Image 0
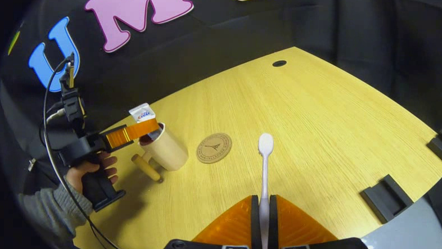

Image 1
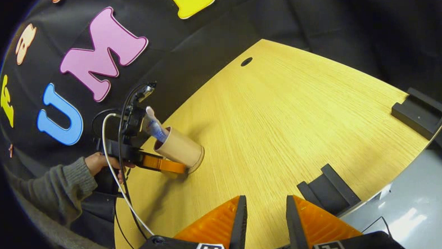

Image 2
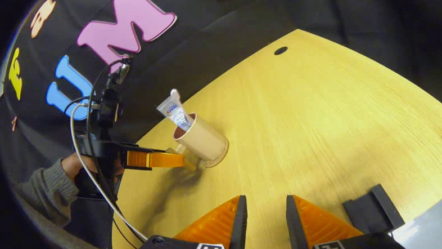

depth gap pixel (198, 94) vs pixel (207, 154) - 0.40 m
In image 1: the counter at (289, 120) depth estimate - 0.30 m
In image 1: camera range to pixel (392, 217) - 0.35 m
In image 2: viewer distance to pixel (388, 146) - 0.15 m
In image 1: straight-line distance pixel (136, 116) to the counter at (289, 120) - 0.30 m
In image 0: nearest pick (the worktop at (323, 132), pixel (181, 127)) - The worktop at (323, 132)
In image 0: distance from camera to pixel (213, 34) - 0.62 m
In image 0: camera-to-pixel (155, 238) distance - 0.28 m
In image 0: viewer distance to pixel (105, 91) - 0.69 m
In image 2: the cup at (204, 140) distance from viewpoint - 0.38 m
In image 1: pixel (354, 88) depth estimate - 0.23 m
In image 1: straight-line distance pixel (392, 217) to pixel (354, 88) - 0.65 m
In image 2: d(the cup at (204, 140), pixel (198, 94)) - 0.46 m
